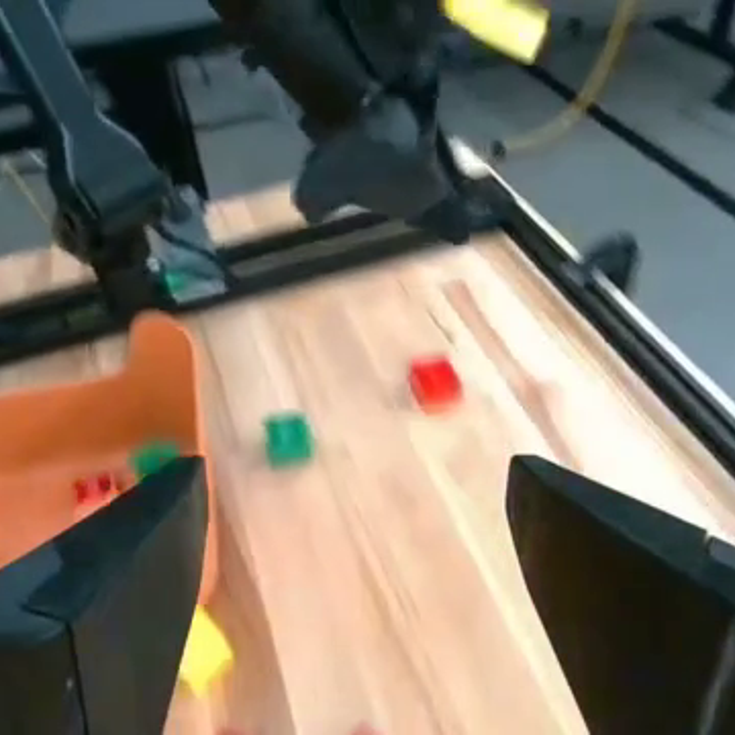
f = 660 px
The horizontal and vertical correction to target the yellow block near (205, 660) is three inches left and nine inches down.
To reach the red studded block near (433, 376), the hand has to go right.
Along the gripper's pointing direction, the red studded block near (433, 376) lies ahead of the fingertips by fifteen inches.
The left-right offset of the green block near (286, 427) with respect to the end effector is one inch left.
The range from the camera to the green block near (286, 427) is nineteen inches.
